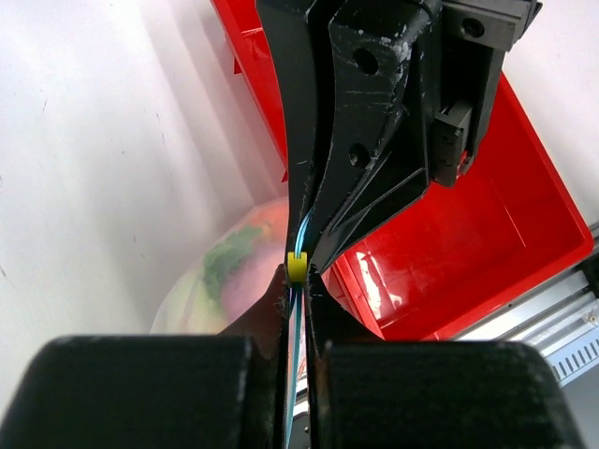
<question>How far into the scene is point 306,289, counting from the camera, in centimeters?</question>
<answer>11.8 cm</answer>
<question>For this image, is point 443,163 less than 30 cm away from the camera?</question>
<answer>yes</answer>
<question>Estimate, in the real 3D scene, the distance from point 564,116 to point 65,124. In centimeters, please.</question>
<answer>65.4 cm</answer>
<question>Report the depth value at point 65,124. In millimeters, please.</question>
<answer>376 mm</answer>
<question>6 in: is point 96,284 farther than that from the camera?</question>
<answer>yes</answer>
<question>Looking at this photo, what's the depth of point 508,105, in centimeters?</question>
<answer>42.5 cm</answer>
